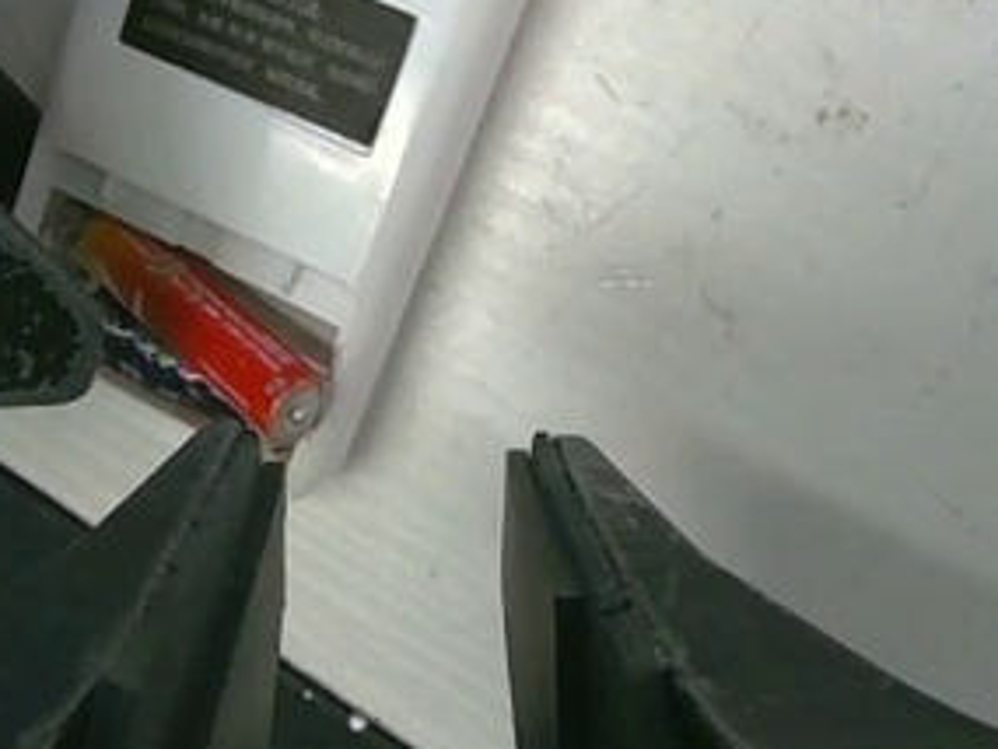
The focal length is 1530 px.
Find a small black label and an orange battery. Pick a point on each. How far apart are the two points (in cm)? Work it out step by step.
Small black label: pixel (250, 22), depth ≈ 18.7 cm
Orange battery: pixel (155, 278), depth ≈ 19.7 cm
Difference in the image plane ≈ 3.4 cm
Depth difference = 19.7 − 18.7 = 1.0 cm
Total distance = √(difference in the image plane² + depth difference²) = √(3.4² + 1.0²) = 3.5 cm
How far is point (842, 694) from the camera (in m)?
0.082
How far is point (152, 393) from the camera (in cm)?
21.1
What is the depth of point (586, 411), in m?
0.201
